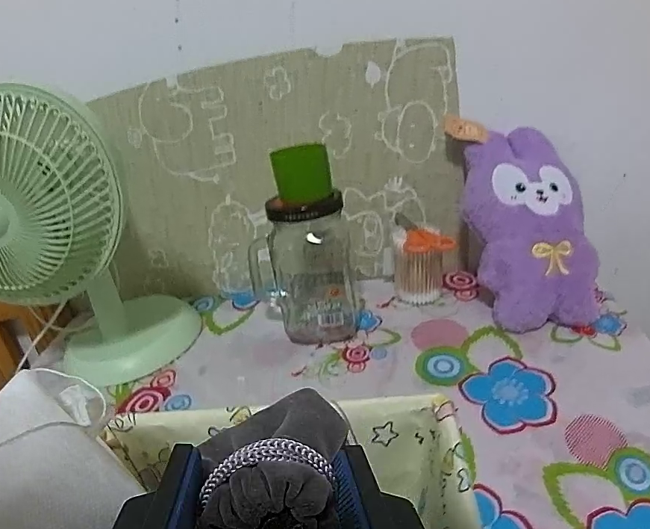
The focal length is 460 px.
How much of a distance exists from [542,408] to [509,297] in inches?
4.93

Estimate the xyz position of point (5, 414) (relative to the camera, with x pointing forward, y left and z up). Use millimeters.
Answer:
(111, 98, -43)

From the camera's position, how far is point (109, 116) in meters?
0.503

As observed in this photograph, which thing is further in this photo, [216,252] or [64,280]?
[216,252]

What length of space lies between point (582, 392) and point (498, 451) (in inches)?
4.16

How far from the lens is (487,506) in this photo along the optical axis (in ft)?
0.822

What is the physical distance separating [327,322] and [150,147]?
304mm

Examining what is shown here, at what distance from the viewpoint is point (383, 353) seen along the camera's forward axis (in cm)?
42.2

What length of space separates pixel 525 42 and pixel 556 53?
0.138 feet

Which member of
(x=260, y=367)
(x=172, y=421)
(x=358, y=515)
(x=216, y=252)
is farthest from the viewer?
(x=216, y=252)

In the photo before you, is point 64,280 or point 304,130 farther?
point 304,130

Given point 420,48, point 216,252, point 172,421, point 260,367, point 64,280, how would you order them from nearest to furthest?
point 172,421 → point 64,280 → point 260,367 → point 420,48 → point 216,252

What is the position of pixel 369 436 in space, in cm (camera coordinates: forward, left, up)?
(21.9, -2.4, -8.5)

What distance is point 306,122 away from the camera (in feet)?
1.670

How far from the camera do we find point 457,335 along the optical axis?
43.1cm

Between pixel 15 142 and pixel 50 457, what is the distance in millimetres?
289

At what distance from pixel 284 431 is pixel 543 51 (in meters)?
0.531

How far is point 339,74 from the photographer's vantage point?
1.594ft

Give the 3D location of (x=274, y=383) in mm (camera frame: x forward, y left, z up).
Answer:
(402, 45, -107)

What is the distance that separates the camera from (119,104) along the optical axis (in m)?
0.498

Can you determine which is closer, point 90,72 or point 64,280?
point 64,280

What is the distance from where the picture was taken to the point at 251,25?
46.3 cm

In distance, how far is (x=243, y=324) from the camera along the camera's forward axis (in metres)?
0.508
